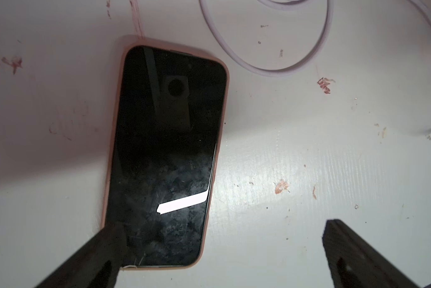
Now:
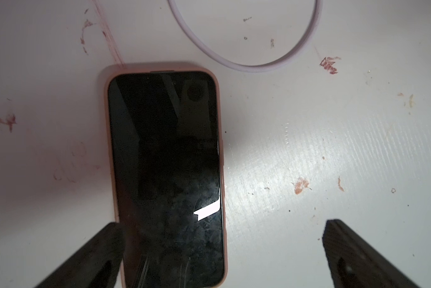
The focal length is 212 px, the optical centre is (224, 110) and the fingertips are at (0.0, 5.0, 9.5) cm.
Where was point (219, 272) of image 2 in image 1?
[194, 252]
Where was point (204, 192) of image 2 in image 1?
[196, 174]
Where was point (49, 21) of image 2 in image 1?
out of view
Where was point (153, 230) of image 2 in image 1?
[140, 201]
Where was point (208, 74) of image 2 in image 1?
[222, 66]
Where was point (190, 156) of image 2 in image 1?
[191, 137]
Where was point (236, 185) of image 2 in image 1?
[224, 174]
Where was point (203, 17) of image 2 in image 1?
[226, 13]
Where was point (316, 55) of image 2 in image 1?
[316, 73]
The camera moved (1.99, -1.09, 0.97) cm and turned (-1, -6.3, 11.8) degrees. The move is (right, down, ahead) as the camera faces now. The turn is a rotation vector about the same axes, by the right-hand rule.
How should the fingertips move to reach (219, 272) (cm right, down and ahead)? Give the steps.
Same point in image 1: (194, 252)
Lens distortion: small, but non-square pixels can throw off triangulation
Depth ≈ 15.9 cm
Right of the camera ≈ -0.4 cm
Down from the camera ≈ 11.3 cm
Offset = (right, down, depth) − fingertips = (-0.4, 11.3, 15.9) − (0.0, 5.0, 9.5) = (-0.4, 6.3, 6.4) cm
If I closed now, would that point be between the fingertips? no
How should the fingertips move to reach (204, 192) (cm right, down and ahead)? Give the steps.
Same point in image 1: (196, 174)
Lens distortion: small
Without the rotation = (196, 174) rotated by (1, 6.3, -11.8) degrees = (233, 172)
Shift in x = 233 − 204 = 29 px
Pixels from centre = 233 − 224 = 9 px
Depth = (focal length × move right − pixels from centre × move ahead) ÷ shift = (212 × 1.99 − 9 × 0.97) ÷ 29 = (421.88 − 8.73) ÷ 29 = 413.15 ÷ 29 = 14.2 cm
Right of the camera ≈ -1.3 cm
Down from the camera ≈ 5.1 cm
Offset = (right, down, depth) − fingertips = (-1.3, 5.1, 14.2) − (0.0, 5.0, 9.5) = (-1.3, 0.1, 4.7) cm
If I closed now, would that point be between the fingertips? no
